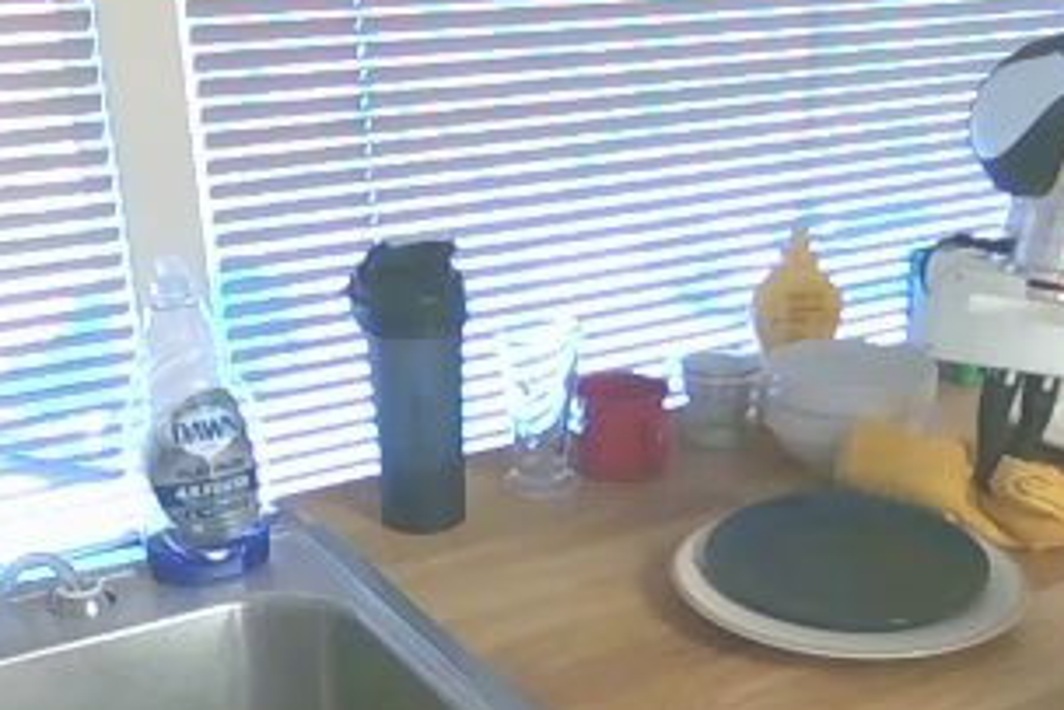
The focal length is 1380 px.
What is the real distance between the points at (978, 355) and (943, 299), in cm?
5.4
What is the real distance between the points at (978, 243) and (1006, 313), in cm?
5.7
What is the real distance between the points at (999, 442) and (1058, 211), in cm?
18.1
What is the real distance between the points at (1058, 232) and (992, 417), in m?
0.151
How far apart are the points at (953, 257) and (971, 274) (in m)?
0.021
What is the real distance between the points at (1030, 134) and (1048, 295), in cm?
18.8
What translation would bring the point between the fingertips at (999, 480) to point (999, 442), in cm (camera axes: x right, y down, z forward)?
-0.8, -2.9, -2.2
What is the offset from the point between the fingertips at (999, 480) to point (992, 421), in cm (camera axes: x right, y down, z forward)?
-1.2, -4.6, -1.8
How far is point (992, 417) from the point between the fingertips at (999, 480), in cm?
5.4
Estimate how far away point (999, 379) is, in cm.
107.8
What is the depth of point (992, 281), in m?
1.046
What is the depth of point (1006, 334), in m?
1.060
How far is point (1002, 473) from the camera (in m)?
1.100
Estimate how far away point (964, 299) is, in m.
1.048
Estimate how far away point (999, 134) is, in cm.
92.0
